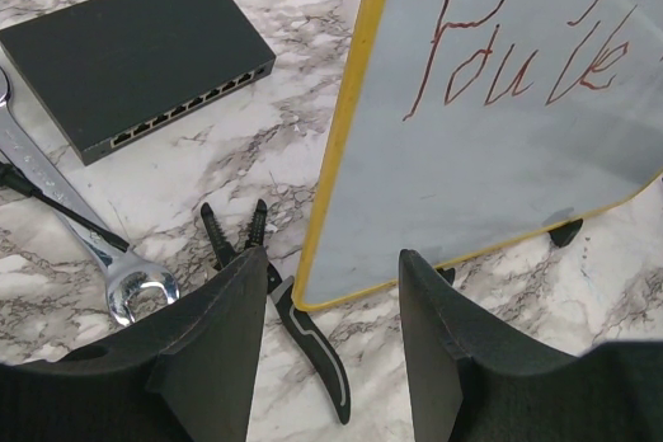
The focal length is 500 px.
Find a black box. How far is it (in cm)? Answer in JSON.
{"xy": [123, 61], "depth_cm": 34.4}
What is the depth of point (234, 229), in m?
0.35
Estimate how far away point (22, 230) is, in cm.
30.8
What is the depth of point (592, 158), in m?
0.33
